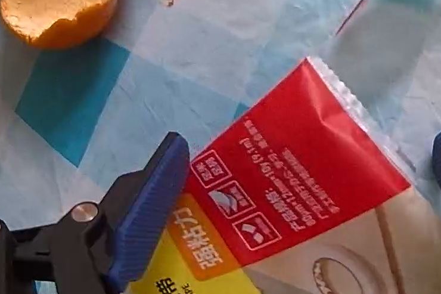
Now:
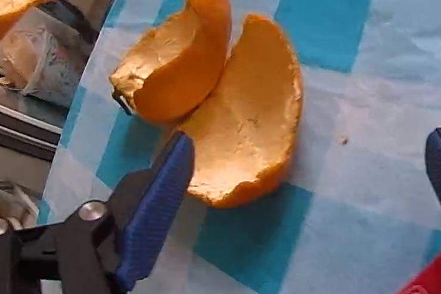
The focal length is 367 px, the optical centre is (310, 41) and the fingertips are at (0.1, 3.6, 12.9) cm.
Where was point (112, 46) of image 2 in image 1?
out of view
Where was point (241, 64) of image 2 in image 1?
out of view
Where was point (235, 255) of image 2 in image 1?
[49, 114]
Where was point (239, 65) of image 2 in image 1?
out of view
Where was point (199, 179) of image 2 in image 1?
[23, 16]
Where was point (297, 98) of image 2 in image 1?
out of view
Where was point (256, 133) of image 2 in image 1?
out of view
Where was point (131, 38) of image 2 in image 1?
out of view
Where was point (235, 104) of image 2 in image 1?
out of view
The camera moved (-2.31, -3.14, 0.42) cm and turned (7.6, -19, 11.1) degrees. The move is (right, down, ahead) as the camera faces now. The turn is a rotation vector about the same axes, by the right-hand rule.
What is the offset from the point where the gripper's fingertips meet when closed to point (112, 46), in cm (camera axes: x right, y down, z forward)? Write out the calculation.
Match in image 1: out of view, so can't triangulate
Estimated depth: about 26.9 cm
Right of the camera: about -16.2 cm
Down from the camera: about 0.4 cm
Offset = (right, down, depth) - fingertips = (-16.2, 0.4, 26.9) - (0.1, 3.6, 12.9) = (-16.3, -3.2, 14.0) cm
Between the fingers? no
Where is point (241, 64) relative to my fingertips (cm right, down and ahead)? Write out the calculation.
Match in image 1: out of view, so can't triangulate
Estimated depth: about 17.2 cm
Right of the camera = (x - centre x) * depth / focal length = (241 - 310) * 17.2 / 367 = -3.2 cm
Down from the camera = (y - centre y) * depth / focal length = (64 - 41) * 17.2 / 367 = 1.1 cm
Offset = (right, down, depth) - fingertips = (-3.2, 1.1, 17.2) - (0.1, 3.6, 12.9) = (-3.3, -2.5, 4.3) cm
Between the fingers? no
